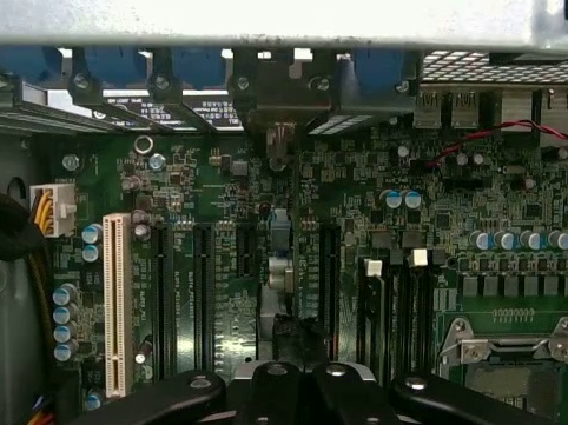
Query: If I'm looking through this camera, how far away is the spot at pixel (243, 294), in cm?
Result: 23.2 cm
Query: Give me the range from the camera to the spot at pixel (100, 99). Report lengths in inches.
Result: 4.6 in
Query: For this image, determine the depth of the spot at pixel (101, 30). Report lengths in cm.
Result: 7.4 cm
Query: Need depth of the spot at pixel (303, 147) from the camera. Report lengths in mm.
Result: 227 mm
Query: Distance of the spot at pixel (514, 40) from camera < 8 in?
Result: yes
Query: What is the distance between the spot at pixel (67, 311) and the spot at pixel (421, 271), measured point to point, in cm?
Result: 17.1 cm
